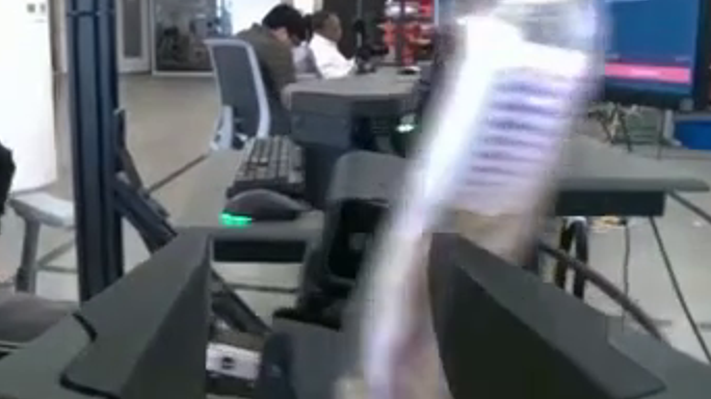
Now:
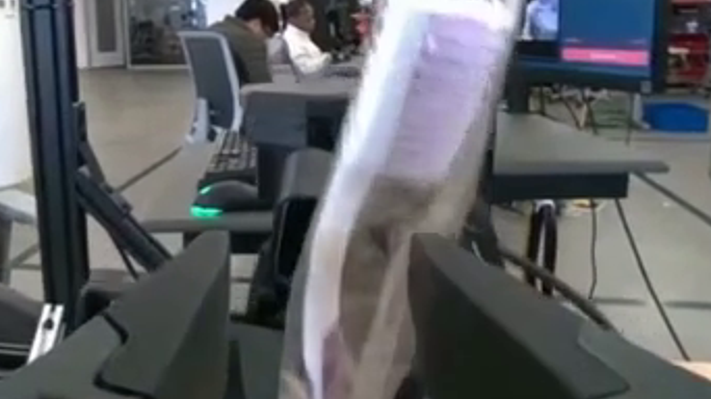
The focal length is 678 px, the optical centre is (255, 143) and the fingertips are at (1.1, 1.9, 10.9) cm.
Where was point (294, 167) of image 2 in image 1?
[344, 169]
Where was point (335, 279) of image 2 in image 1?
[409, 285]
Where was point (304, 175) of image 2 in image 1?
[357, 178]
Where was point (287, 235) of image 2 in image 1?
[339, 236]
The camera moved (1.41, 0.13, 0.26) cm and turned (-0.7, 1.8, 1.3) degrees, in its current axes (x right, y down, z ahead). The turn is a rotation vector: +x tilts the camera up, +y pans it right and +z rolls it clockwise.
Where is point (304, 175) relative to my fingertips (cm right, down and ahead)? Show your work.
Same point in image 1: (357, 178)
Lens distortion: small
With the camera's turn undone = (357, 178) rotated by (0.7, -1.8, -1.3) degrees = (336, 167)
Disparity in x = 336 − 304 = 32 px
Pixels from centre = 336 − 255 = 81 px
Depth = (focal length × move right − pixels from centre × move ahead) ÷ disparity = (678 × 1.41 − 81 × 0.26) ÷ 32 = (955.98 − 21.06) ÷ 32 = 934.92 ÷ 32 = 29.2 cm
Right of the camera = (x − centre x) × depth ÷ focal length = (304 − 255) × 29.2 ÷ 678 = 2.1 cm
Down from the camera = (y − centre y) × depth ÷ focal length = (175 − 143) × 29.2 ÷ 678 = 1.4 cm
Offset = (right, down, depth) − fingertips = (2.1, 1.4, 29.2) − (1.1, 1.9, 10.9) = (1.0, -0.5, 18.3) cm
Would closing now pinch that exact spot? no
